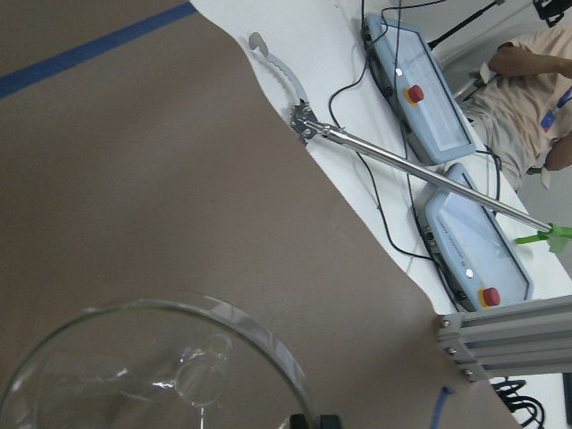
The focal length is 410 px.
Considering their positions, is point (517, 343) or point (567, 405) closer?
point (517, 343)

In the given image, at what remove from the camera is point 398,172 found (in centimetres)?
65.5

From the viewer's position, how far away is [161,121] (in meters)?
0.270

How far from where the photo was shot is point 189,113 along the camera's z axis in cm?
28.7

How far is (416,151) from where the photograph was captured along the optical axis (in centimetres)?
70.6

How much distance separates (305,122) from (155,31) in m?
0.252

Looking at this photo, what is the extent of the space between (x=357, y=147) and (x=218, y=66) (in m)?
0.280

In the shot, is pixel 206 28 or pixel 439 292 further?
pixel 439 292

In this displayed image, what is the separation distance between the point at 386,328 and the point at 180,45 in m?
0.276

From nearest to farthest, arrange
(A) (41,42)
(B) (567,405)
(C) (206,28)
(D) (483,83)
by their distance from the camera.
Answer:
(A) (41,42), (C) (206,28), (B) (567,405), (D) (483,83)

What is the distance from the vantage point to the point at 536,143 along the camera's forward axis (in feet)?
5.252

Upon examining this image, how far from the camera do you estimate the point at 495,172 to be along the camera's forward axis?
0.948 m

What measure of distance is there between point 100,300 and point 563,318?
0.323 m

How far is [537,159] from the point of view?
5.661 feet

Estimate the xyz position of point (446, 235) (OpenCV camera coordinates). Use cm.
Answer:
(24.4, 2.9, 63.1)

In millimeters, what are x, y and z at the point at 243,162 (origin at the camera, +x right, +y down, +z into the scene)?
(-31, -40, 305)

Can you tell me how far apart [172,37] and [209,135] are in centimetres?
7.7

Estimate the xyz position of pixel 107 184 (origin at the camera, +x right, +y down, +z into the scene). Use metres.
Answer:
(-0.100, -0.018, 0.233)

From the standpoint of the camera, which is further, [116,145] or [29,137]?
[116,145]

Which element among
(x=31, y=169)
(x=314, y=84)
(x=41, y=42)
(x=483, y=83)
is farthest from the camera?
(x=483, y=83)

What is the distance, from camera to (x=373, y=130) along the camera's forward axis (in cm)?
65.3

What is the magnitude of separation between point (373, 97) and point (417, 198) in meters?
0.182

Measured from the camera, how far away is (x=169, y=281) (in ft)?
0.785
